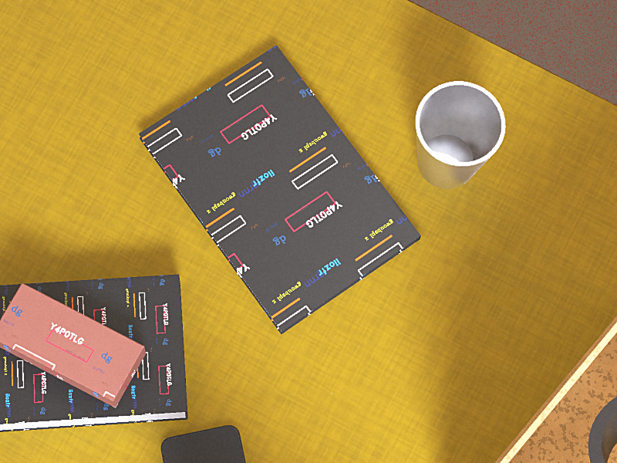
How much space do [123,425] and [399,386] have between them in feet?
0.785

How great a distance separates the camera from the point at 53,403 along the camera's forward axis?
140.1 centimetres

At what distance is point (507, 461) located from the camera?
3.993 feet

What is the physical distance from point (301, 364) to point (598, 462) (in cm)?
31.7

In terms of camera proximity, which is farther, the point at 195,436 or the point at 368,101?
the point at 368,101

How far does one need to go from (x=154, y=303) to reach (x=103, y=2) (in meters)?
0.302

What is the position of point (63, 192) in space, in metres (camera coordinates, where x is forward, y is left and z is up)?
(1.491, 0.218, 0.035)

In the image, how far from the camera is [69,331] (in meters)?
1.388

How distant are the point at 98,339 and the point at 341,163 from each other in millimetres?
276

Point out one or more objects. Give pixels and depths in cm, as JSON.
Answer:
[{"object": "cup", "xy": [456, 133], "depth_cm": 151.3}, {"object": "box", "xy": [69, 345], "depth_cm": 138.5}]

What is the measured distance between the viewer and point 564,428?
144.6cm

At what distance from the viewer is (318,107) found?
1512 millimetres

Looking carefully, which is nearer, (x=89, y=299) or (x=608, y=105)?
(x=89, y=299)

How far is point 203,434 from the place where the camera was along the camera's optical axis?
142.6 centimetres

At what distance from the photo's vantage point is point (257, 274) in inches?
57.67

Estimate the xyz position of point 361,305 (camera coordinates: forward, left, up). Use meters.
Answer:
(1.473, -0.046, -0.065)

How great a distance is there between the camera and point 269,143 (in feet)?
4.922
